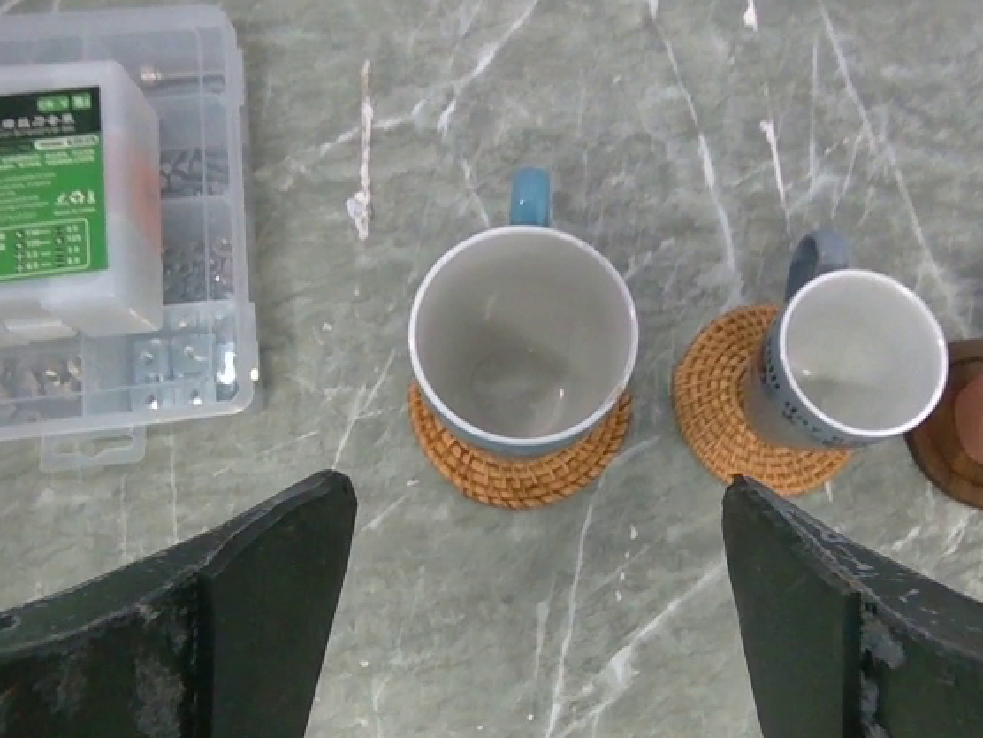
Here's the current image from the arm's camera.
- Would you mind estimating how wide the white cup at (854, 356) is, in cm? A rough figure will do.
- 7 cm.
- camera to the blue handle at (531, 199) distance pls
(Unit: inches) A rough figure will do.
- 12 in.
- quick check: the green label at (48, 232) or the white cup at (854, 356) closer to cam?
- The green label.
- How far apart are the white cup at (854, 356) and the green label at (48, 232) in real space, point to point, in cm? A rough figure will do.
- 33 cm.
